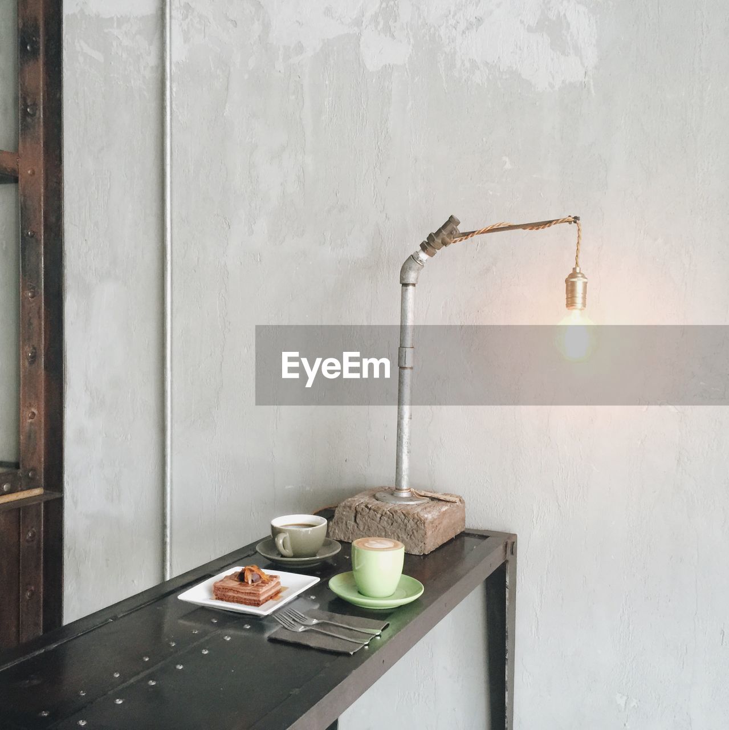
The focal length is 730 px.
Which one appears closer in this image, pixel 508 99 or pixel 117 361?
pixel 508 99

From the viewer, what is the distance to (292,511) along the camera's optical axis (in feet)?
6.45

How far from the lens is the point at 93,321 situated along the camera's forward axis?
2.19m

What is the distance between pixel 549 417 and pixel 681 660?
580mm

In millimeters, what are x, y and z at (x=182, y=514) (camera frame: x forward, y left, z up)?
(2105, 524, -430)

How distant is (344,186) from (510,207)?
438 millimetres

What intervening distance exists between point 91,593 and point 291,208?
1314mm

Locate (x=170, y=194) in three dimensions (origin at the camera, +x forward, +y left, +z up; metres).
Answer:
(2.09, 0.55, 0.49)

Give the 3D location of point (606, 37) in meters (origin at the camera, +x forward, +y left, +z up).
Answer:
(1.59, -0.53, 0.71)

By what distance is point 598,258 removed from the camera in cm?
161

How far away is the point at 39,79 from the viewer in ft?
6.92

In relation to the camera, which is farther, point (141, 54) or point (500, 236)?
point (141, 54)

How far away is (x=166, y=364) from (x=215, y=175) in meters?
0.55

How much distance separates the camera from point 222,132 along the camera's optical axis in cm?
201

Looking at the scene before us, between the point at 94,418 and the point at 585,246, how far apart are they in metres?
1.48

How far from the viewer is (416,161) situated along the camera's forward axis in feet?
5.89

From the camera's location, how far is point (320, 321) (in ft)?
6.29

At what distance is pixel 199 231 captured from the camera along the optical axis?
2.05 m

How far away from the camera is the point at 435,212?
1777mm

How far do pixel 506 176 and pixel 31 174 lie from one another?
4.41 feet
